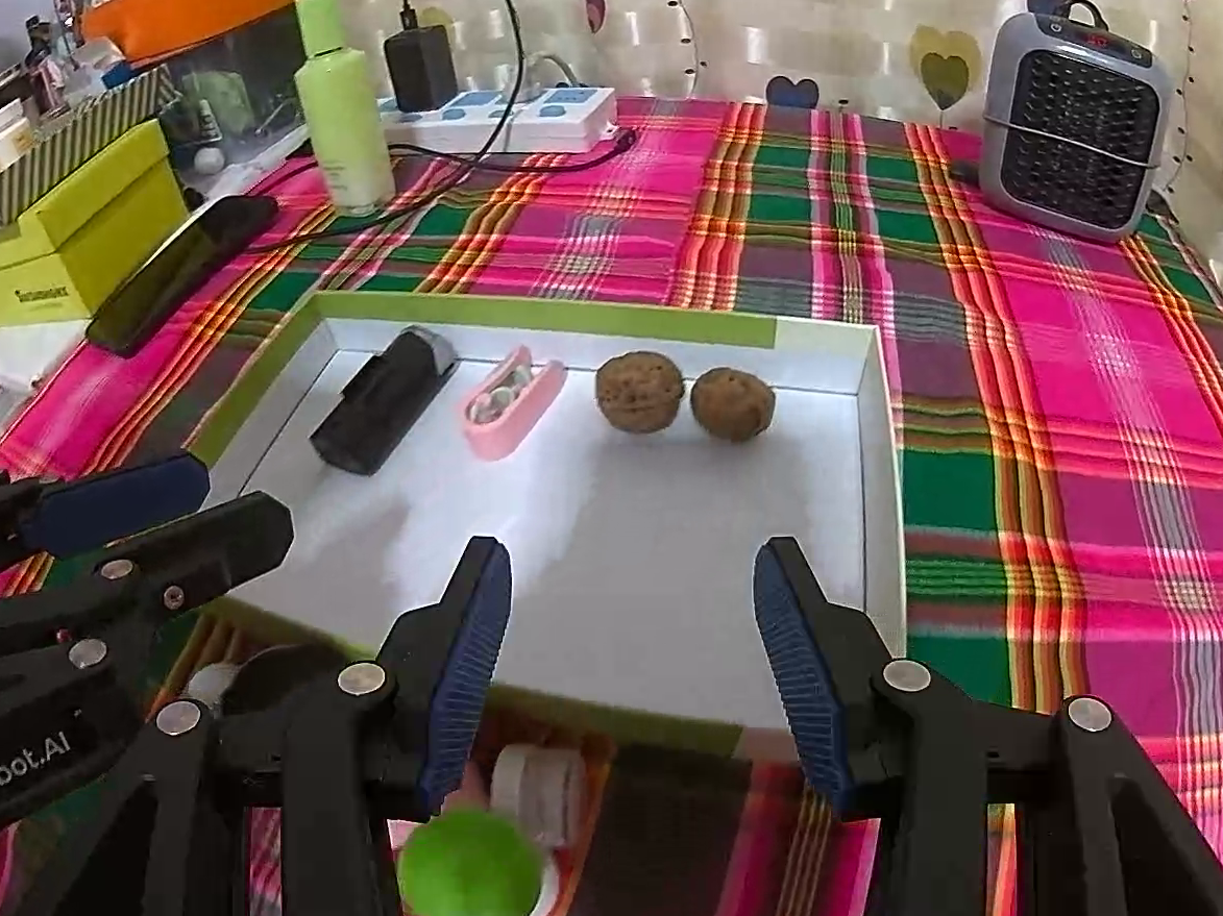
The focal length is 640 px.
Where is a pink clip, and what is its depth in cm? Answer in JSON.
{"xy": [517, 392], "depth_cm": 24.5}
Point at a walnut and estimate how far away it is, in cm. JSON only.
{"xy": [639, 387], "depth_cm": 22.1}
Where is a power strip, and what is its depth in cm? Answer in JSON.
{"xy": [564, 119], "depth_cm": 41.4}
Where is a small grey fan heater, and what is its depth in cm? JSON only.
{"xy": [1074, 109], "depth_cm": 27.3}
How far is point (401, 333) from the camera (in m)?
0.25
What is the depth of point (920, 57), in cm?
45.2
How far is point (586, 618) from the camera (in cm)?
18.6
